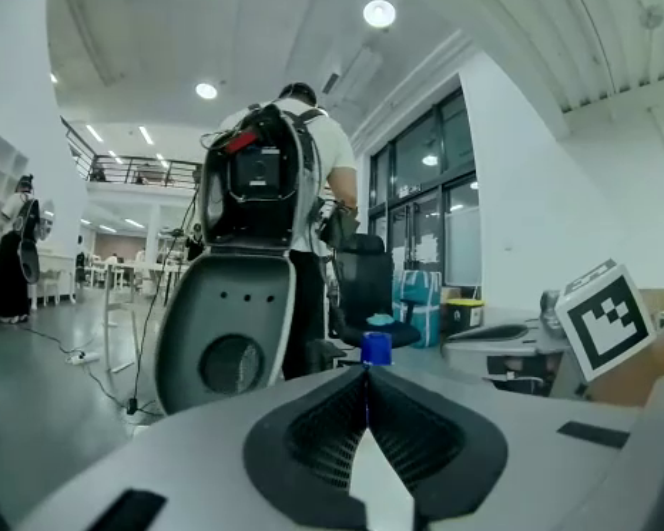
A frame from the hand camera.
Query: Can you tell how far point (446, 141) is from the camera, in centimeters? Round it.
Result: I'd estimate 339 centimeters.
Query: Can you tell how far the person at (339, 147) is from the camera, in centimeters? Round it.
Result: I'd estimate 73 centimeters.
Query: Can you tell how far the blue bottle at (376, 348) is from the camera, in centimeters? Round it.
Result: I'd estimate 36 centimeters.
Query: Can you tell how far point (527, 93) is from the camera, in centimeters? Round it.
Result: I'd estimate 103 centimeters.
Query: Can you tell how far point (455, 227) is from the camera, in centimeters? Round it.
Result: I'd estimate 316 centimeters.
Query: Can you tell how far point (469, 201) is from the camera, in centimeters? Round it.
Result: I'd estimate 291 centimeters.
